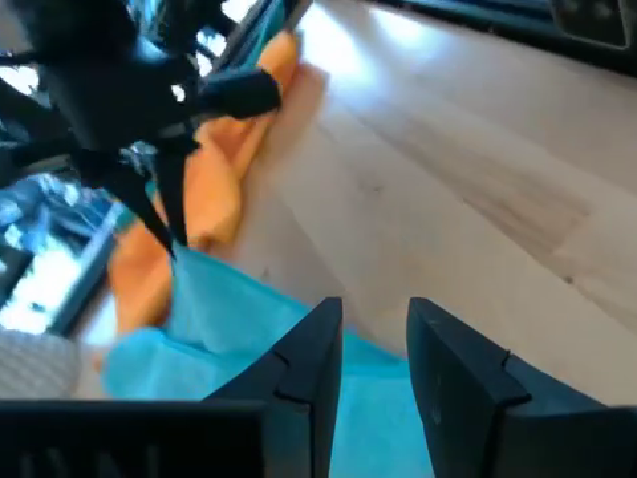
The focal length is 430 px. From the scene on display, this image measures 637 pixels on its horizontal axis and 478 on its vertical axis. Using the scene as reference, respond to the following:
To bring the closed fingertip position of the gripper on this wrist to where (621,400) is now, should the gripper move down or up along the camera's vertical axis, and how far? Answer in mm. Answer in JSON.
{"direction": "down", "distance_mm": 41}

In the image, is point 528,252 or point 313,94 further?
point 313,94

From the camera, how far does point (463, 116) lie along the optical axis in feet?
0.89

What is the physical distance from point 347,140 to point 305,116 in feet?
0.27

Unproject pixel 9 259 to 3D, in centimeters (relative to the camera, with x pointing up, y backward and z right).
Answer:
(-8.0, -171.9, -120.1)

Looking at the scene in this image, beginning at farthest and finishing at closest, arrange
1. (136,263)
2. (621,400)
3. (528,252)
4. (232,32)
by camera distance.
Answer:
1. (232,32)
2. (136,263)
3. (528,252)
4. (621,400)

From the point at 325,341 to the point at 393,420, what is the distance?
16.5 centimetres

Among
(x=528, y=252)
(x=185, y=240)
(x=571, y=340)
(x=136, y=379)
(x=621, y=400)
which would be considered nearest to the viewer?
(x=621, y=400)

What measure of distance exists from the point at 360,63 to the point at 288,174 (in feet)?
0.39

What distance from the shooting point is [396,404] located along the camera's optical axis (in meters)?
0.22

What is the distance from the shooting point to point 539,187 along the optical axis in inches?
8.45

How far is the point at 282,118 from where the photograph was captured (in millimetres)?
460

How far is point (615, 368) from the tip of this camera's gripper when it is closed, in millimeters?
118

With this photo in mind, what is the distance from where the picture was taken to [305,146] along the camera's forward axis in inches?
15.69

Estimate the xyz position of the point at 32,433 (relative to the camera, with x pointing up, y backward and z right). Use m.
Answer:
(-0.016, -0.036, -0.024)

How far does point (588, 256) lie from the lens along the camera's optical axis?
7.27 inches

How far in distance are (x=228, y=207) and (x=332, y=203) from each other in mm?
130

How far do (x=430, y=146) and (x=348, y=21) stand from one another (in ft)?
0.75

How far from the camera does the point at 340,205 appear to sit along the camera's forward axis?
0.33m

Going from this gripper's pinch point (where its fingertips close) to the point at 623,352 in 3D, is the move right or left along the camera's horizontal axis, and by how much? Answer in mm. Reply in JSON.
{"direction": "right", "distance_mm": 105}

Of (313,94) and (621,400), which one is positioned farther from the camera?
(313,94)

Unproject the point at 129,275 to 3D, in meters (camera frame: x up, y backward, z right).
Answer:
(-0.043, -0.515, -0.222)

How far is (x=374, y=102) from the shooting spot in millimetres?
349

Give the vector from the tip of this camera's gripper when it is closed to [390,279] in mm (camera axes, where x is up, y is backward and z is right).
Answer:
(-5, -154, 29)

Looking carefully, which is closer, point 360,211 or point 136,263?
point 360,211

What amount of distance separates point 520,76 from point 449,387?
0.764ft

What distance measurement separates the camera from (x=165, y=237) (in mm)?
282
